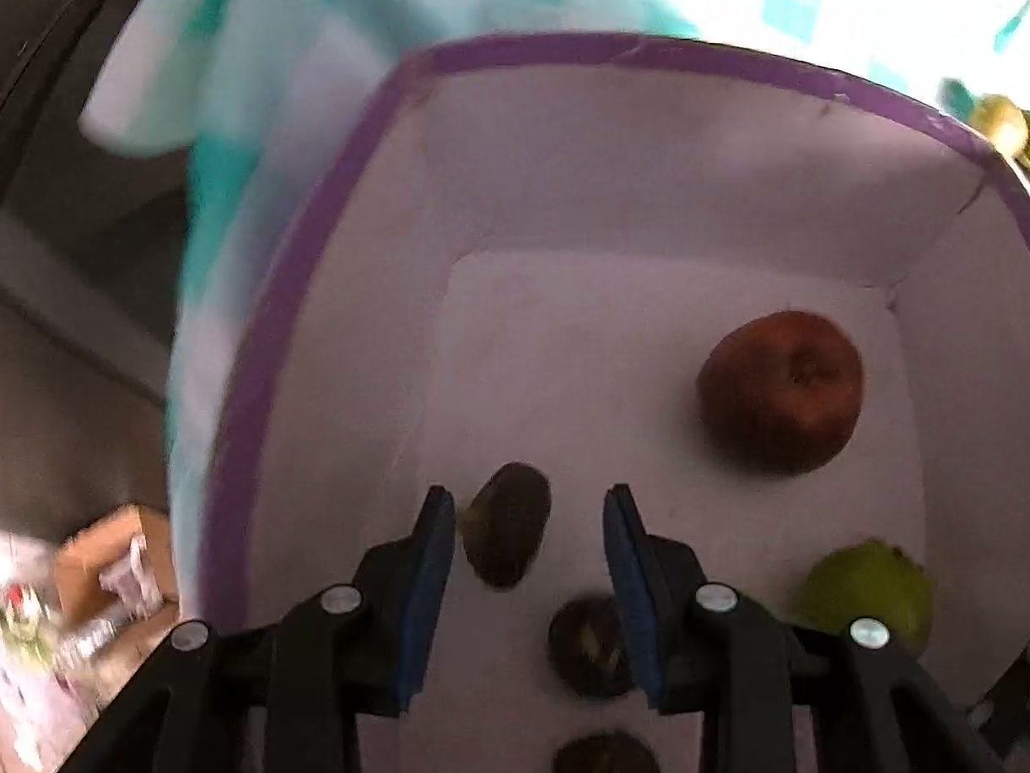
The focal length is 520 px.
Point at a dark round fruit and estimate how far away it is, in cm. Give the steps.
Position in the image: (507, 524)
Edges: (472, 566), (547, 480)
Size in the image = √((547 − 472)² + (566 − 480)²) = 114 px
True size ≈ 3.6 cm
Distance from the camera = focal length × true size ÷ size in the image = 520 × 3.6 ÷ 114 = 16.4 cm
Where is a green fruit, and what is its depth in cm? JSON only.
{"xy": [868, 596], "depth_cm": 13.8}
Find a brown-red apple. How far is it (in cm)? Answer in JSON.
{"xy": [784, 391], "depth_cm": 16.2}
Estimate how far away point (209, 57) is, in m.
0.14
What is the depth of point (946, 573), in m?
0.17
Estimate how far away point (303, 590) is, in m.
0.11
